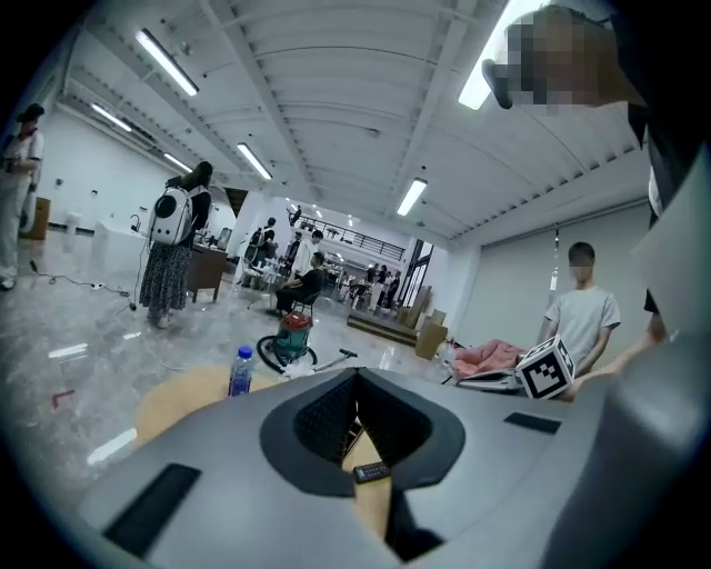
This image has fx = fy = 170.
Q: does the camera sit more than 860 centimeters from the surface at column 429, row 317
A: No
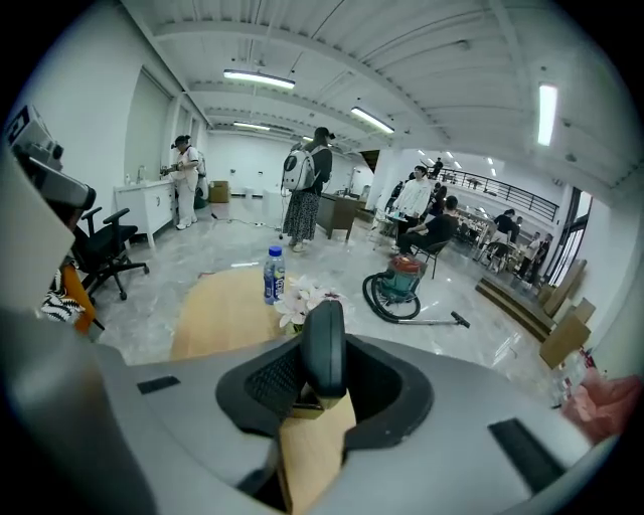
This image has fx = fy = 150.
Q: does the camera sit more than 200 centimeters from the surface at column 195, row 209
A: Yes
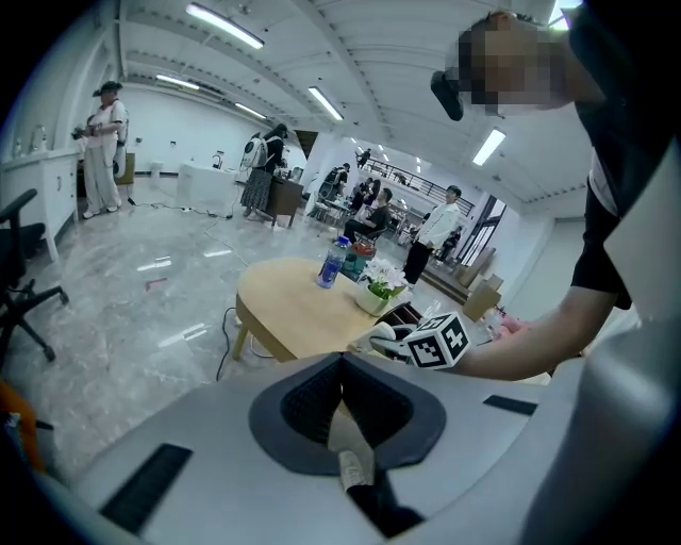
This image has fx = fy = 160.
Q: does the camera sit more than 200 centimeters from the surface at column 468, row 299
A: Yes
